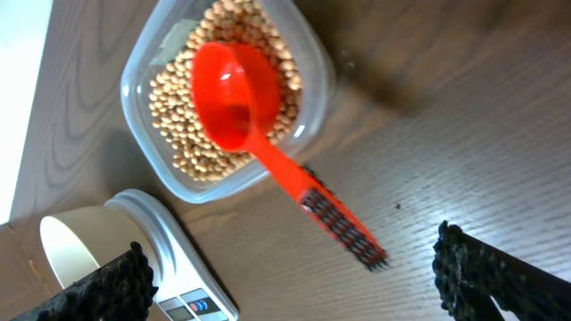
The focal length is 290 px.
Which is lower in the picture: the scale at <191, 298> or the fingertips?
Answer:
the scale at <191, 298>
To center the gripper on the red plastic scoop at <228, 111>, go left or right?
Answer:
left
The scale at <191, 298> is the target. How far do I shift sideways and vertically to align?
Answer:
left 12.2 centimeters / down 25.3 centimeters
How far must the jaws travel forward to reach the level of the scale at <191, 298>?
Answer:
around 19.6 centimeters
